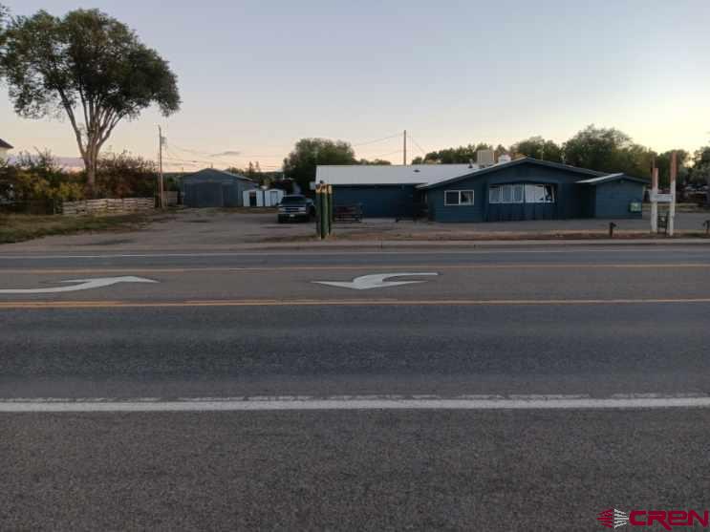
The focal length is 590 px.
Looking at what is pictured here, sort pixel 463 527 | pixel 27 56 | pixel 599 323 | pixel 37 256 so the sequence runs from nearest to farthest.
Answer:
1. pixel 463 527
2. pixel 599 323
3. pixel 37 256
4. pixel 27 56

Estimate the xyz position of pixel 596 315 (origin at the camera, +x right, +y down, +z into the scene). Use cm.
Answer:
(313, 64, 764)

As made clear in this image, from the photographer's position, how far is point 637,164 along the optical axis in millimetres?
72312

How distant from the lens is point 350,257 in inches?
614

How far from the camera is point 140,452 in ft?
12.4

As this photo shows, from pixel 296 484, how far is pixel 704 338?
5.16m

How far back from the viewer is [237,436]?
403 centimetres

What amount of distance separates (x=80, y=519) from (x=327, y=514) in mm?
1268

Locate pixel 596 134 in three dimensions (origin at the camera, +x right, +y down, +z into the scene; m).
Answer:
(30.91, -16.86, 75.38)

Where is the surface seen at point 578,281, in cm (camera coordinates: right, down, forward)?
(399, 27, 1052)

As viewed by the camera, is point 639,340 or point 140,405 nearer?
point 140,405

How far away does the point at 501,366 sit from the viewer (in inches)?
217

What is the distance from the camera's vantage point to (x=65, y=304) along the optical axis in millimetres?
8688

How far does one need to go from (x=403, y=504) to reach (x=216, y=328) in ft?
14.7

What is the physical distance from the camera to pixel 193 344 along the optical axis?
6.40 metres

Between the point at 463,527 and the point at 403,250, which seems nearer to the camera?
the point at 463,527

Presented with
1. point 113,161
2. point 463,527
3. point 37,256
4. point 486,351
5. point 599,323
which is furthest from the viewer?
point 113,161

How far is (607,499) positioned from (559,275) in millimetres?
8560

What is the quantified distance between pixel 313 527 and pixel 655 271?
35.4ft

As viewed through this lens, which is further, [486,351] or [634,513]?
[486,351]

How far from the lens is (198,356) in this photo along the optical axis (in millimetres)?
5945

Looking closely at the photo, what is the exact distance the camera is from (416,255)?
16047mm

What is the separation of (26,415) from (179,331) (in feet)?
8.59
